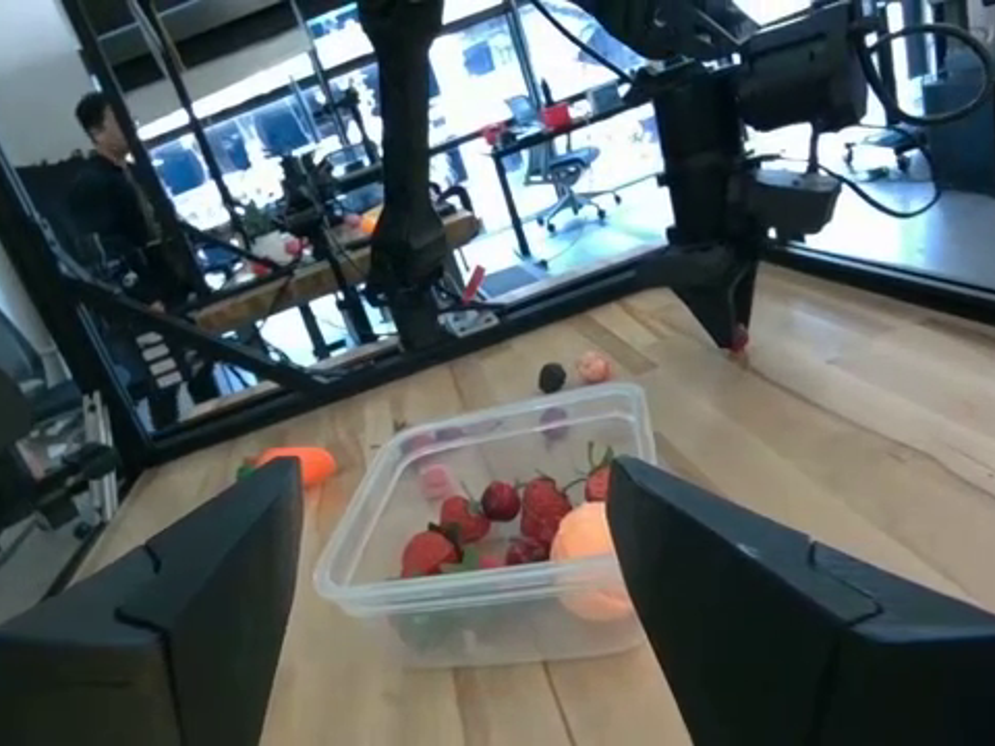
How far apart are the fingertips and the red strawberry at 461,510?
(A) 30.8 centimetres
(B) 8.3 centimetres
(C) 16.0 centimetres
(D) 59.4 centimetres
A
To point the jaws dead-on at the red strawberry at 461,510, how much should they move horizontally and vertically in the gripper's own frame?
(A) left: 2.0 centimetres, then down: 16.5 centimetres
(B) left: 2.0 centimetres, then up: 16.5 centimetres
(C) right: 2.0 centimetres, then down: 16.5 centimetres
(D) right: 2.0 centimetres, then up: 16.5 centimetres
C
